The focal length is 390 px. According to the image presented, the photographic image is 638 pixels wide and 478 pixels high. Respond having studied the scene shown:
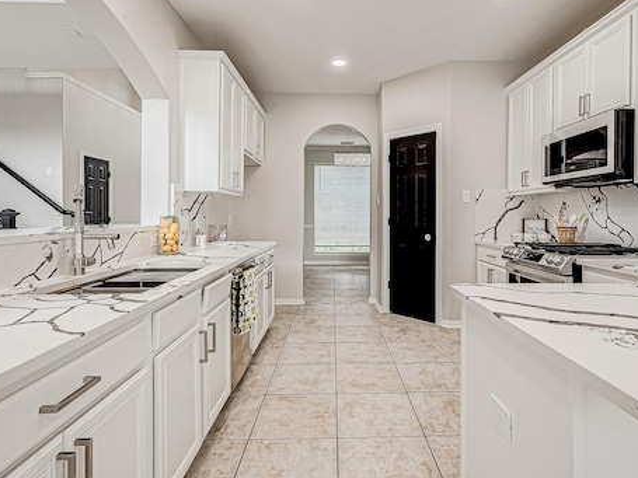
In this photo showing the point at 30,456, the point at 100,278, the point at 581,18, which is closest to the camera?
the point at 30,456

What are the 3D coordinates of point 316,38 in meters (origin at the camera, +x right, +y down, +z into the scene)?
(-0.02, -1.84, 3.44)

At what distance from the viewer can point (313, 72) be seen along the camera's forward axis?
427cm

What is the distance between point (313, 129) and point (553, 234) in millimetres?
3090

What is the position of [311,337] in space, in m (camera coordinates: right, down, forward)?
(-0.06, 0.94, 3.82)

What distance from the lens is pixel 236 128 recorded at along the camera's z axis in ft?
11.6

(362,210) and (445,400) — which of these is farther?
(362,210)

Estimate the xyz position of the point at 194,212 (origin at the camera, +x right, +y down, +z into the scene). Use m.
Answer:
(-1.09, -0.25, 3.47)

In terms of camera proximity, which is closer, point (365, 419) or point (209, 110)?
point (365, 419)

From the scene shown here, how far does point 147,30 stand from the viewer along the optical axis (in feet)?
8.44

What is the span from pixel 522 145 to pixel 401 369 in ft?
7.81

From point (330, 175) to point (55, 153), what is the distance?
5.16 metres

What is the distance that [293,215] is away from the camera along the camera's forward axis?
5060 mm

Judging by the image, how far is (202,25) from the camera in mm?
3274

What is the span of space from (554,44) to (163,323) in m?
4.03

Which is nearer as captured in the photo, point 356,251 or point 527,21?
point 527,21

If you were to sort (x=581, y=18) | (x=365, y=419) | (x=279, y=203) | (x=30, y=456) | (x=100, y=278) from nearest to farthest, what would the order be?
(x=30, y=456) → (x=100, y=278) → (x=365, y=419) → (x=581, y=18) → (x=279, y=203)

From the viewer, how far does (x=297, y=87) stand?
4.80m

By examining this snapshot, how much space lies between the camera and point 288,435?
216 centimetres

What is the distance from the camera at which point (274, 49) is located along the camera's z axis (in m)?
3.71

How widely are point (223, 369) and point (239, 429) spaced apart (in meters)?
0.33

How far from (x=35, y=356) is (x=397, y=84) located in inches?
172

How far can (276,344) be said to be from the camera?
3621mm
